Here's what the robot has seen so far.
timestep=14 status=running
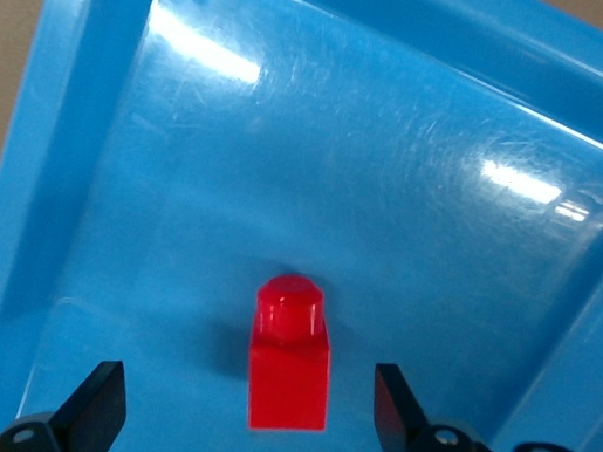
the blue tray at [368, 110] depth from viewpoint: 18 centimetres
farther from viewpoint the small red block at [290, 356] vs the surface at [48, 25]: The small red block at [290, 356]
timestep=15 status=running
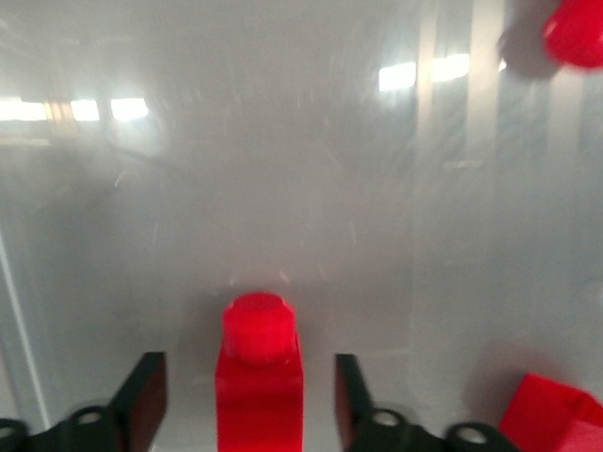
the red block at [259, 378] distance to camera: 15 centimetres
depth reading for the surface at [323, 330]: 19 centimetres
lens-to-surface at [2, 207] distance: 17 centimetres
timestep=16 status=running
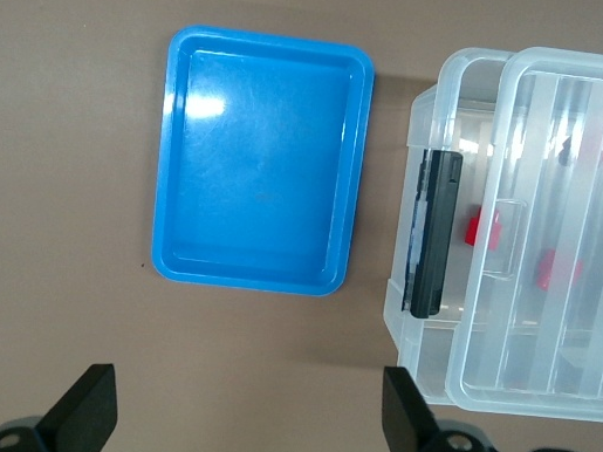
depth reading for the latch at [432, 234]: 48 centimetres
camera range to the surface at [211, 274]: 62 centimetres
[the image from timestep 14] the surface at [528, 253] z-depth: 20 centimetres
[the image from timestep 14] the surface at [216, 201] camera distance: 18 centimetres
